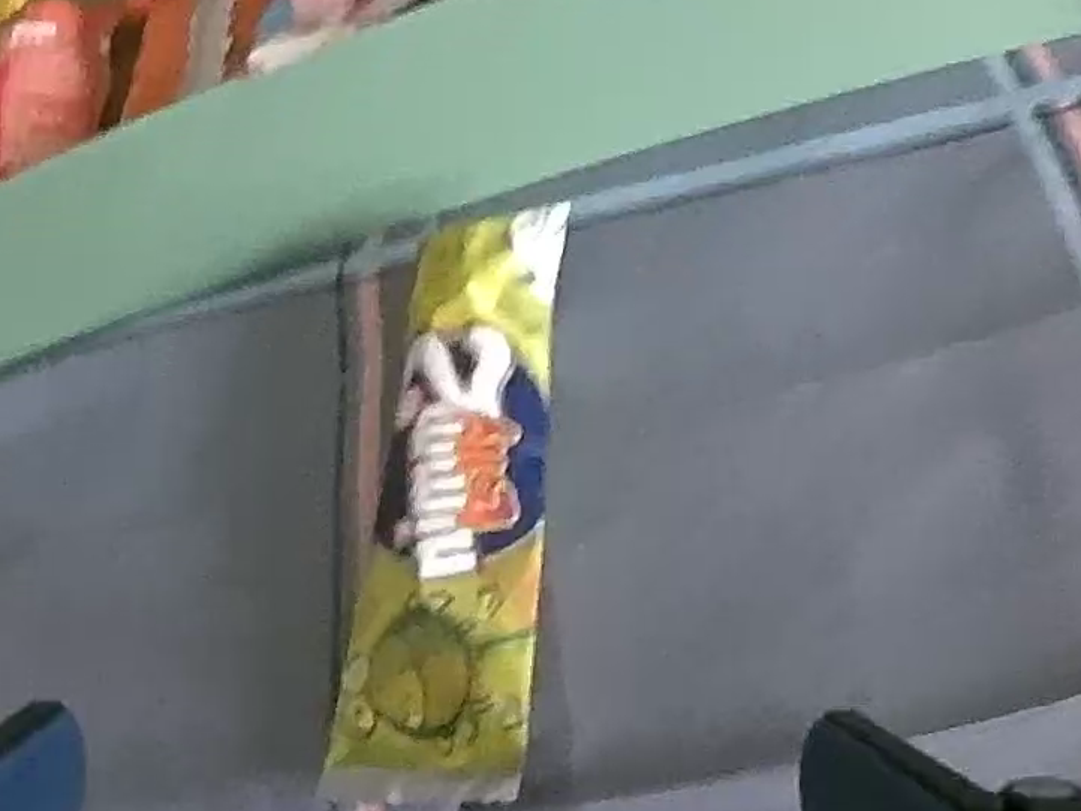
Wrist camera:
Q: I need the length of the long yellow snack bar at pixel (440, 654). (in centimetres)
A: 11.3 cm or so.
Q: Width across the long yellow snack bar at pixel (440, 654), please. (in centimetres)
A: The long yellow snack bar at pixel (440, 654): about 3.0 cm.
